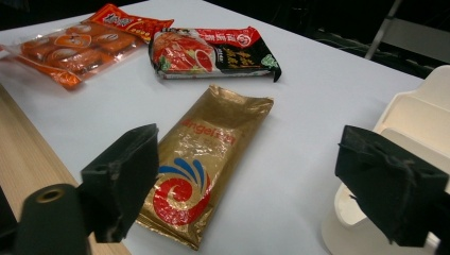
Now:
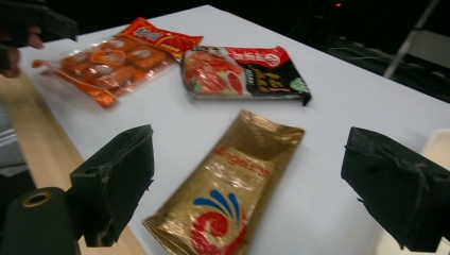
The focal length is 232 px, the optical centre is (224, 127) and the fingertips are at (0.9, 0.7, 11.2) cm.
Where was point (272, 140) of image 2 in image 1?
[241, 112]
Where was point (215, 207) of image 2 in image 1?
[179, 174]
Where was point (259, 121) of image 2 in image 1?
[228, 95]
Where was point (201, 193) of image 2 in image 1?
[165, 162]
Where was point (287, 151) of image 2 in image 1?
[254, 119]
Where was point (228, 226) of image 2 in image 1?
[192, 191]
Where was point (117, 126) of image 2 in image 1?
[82, 108]
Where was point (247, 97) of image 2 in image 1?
[218, 74]
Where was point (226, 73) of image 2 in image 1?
[195, 52]
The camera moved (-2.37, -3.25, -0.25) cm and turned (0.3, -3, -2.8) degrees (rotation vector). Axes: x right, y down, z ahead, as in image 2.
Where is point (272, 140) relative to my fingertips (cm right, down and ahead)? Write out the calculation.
In image 1: (241, 112)
Lens distortion: small
Without the rotation = (241, 112) rotated by (-0.3, 3, 2.8) degrees = (254, 114)
Disparity in y = 114 − 140 = -26 px
Pixels from centre = 114 − 127 = -13 px
Depth = (focal length × move down − pixels from centre × move ahead) ÷ disparity = (232 × (-3.25) − (-13) × (-0.25)) ÷ (-26) = (-754 − 3.25) ÷ (-26) = -757.25 ÷ (-26) = 29.1 cm
Right of the camera = (x − centre x) × depth ÷ focal length = (272 − 224) × 29.1 ÷ 232 = 6.0 cm
Down from the camera = (y − centre y) × depth ÷ focal length = (140 − 127) × 29.1 ÷ 232 = 1.6 cm
Offset = (right, down, depth) − fingertips = (6.0, 1.6, 29.1) − (0.9, 0.7, 11.2) = (5.1, 0.9, 17.9) cm
If I closed now, would that point be between the fingertips? no
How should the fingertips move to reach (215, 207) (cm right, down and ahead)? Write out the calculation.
In image 1: (179, 174)
Lens distortion: small
Without the rotation = (179, 174) rotated by (-0.3, 3, 2.8) degrees = (189, 173)
Disparity in y = 173 − 207 = -34 px
Pixels from centre = 173 − 127 = 46 px
Depth = (focal length × move down − pixels from centre × move ahead) ÷ disparity = (232 × (-3.25) − 46 × (-0.25)) ÷ (-34) = (-754 − (-11.5)) ÷ (-34) = -742.5 ÷ (-34) = 21.8 cm
Right of the camera = (x − centre x) × depth ÷ focal length = (215 − 224) × 21.8 ÷ 232 = -0.8 cm
Down from the camera = (y − centre y) × depth ÷ focal length = (207 − 127) × 21.8 ÷ 232 = 7.5 cm
Offset = (right, down, depth) − fingertips = (-0.8, 7.5, 21.8) − (0.9, 0.7, 11.2) = (-1.7, 6.8, 10.6) cm
If I closed now, would that point be between the fingertips? no
